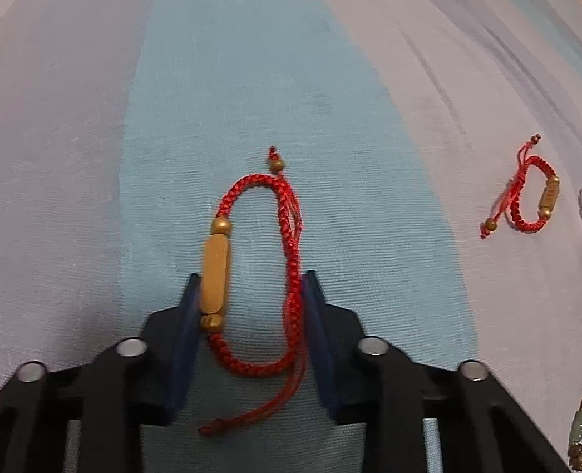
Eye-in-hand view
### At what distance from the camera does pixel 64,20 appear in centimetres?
In camera coordinates, pixel 64,20 has a depth of 17 cm.

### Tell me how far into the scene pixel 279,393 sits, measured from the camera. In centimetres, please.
Pixel 279,393 appears at a camera distance of 11 cm.

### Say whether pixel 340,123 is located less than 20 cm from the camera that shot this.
yes

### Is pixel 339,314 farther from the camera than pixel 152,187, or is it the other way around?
Out of pixel 339,314 and pixel 152,187, the one further from the camera is pixel 152,187.

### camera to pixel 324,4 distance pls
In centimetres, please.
The picture puts pixel 324,4 at a depth of 23 cm.

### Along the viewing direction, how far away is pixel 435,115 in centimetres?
The distance from the camera to pixel 435,115 comes out to 19 cm.

